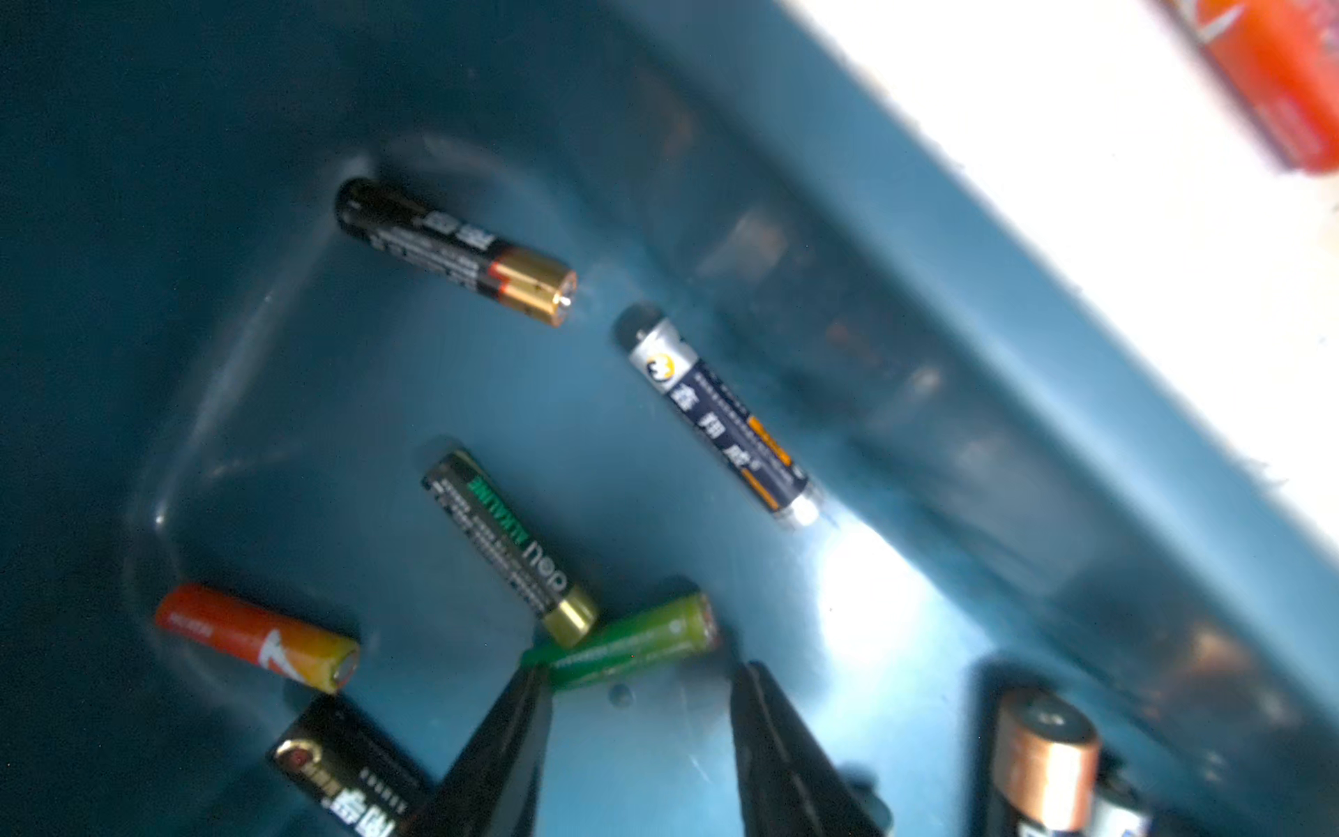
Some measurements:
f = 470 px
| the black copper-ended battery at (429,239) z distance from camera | 9cm |
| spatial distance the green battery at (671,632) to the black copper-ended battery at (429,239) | 8cm |
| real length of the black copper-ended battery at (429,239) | 5cm |
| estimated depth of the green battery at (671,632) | 9cm |
